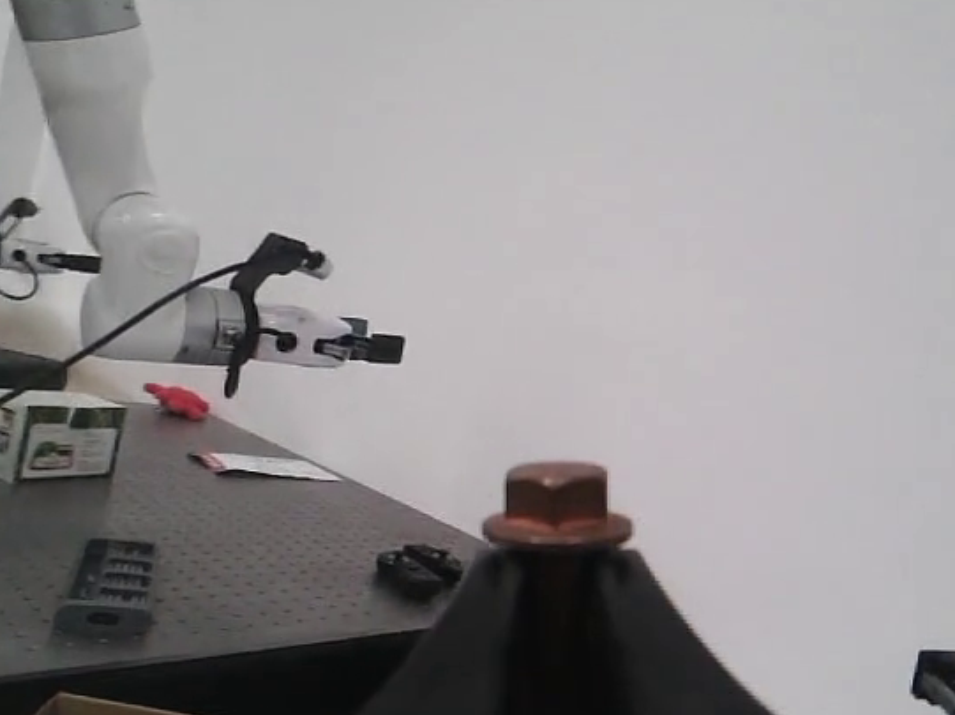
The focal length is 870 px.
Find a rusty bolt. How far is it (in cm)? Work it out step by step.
Location: (555, 498)
Edge pixels: (557, 463), (557, 546)
Span in pixels = 546 − 463 = 83 px
Actual span ≈ 1.1 cm
Depth = focal length × actual span / span in pixels = 870 × 1.1 / 83 = 11.5 cm
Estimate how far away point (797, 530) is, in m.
0.865
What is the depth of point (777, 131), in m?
0.914
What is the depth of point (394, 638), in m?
0.789
